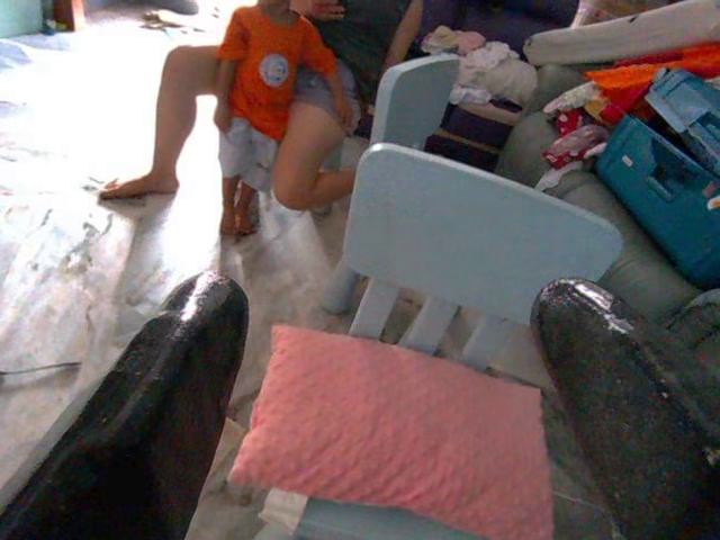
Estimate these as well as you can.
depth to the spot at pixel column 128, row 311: 100 cm
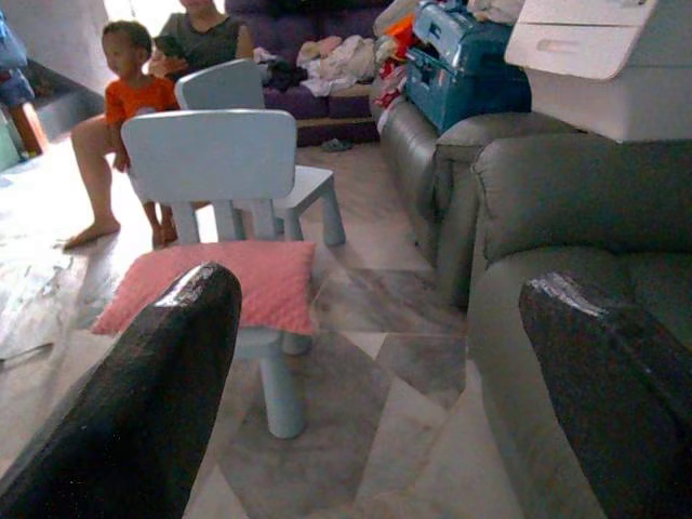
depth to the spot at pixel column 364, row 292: 136 cm
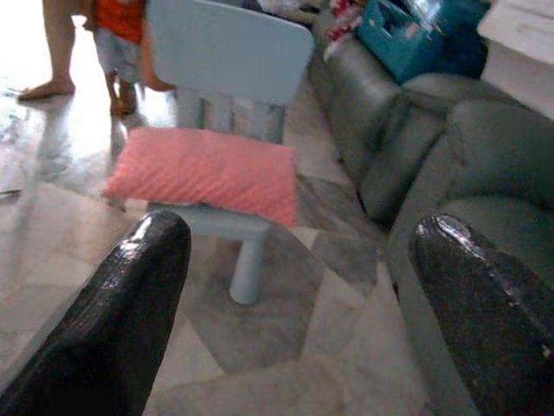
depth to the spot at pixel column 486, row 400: 7 cm
